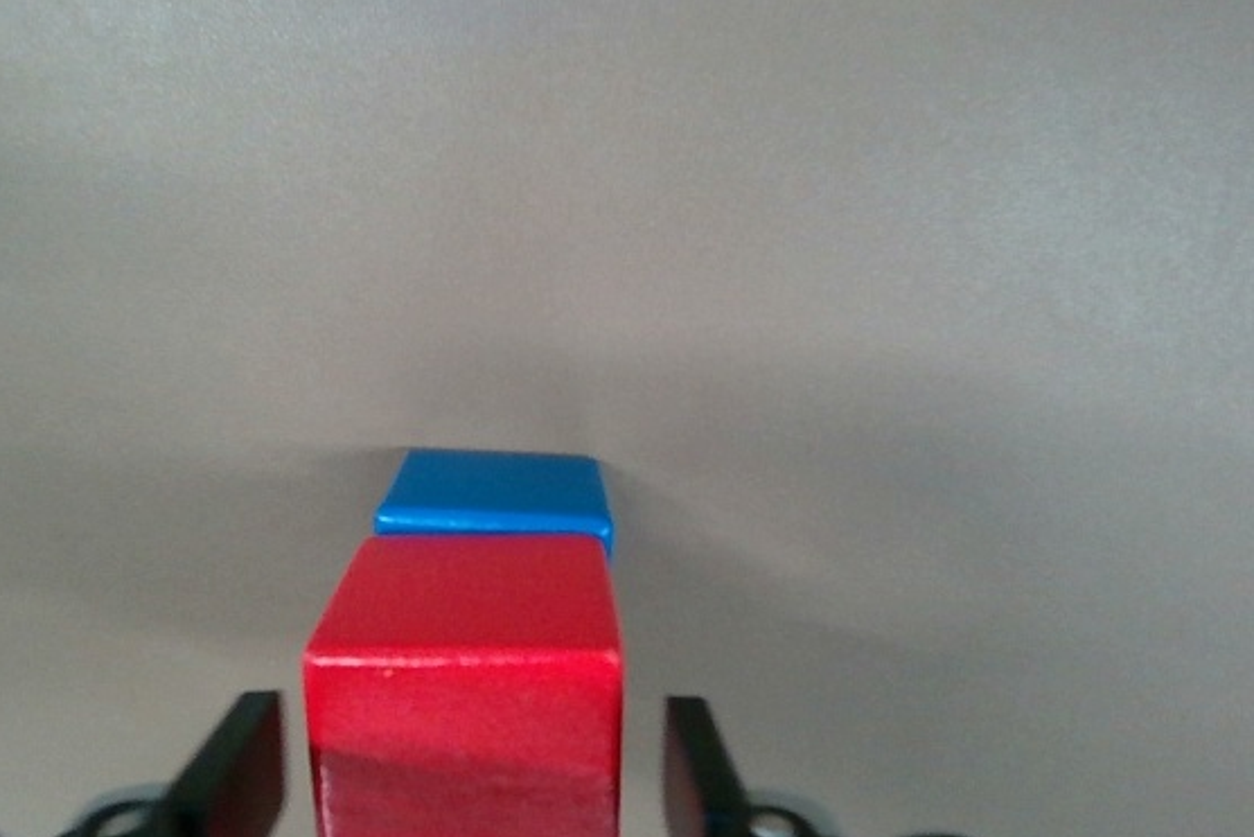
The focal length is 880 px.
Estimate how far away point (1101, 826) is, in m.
0.253
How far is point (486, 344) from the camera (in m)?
0.220
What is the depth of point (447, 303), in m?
0.217
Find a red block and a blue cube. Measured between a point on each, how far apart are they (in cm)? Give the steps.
Red block: at (465, 741), depth: about 13.7 cm
Blue cube: at (497, 495), depth: about 19.6 cm
Gap across the image: about 3.4 cm
Depth gap = 19.6 - 13.7 = 5.9 cm
Straight-line distance = sqrt(gap across the image^2 + depth gap^2) = sqrt(3.4^2 + 5.9^2) = 6.8 cm
